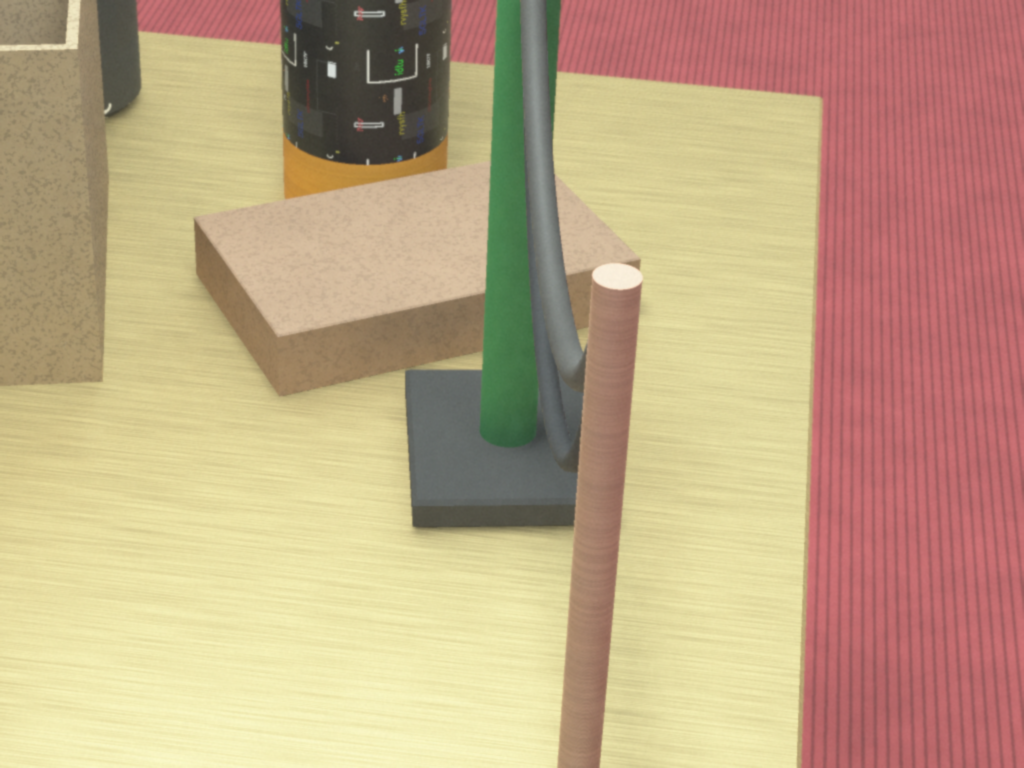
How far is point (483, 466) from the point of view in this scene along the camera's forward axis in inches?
37.16

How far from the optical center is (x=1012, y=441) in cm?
235.6

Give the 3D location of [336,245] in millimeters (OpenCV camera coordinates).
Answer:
(-86, -68, 1058)

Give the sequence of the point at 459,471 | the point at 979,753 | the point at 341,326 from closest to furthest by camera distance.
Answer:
the point at 459,471 < the point at 341,326 < the point at 979,753

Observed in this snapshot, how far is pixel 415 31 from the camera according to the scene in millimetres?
1084

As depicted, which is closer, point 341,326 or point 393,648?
point 393,648

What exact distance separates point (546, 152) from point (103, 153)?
0.389 meters

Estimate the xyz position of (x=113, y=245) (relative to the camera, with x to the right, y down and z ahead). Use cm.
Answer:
(-20.6, -7.1, 111.7)

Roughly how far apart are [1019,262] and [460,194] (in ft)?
5.598

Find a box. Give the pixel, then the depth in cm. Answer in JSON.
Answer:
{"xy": [375, 274], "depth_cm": 103.7}

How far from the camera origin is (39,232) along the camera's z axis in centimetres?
96.4

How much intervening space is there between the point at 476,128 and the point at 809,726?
0.903 meters

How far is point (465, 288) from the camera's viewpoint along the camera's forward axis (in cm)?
103.0

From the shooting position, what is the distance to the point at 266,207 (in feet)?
3.564

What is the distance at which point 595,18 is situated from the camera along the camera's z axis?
3233 millimetres

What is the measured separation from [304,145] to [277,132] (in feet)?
0.361

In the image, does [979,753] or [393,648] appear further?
[979,753]

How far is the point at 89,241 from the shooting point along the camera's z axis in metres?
0.970
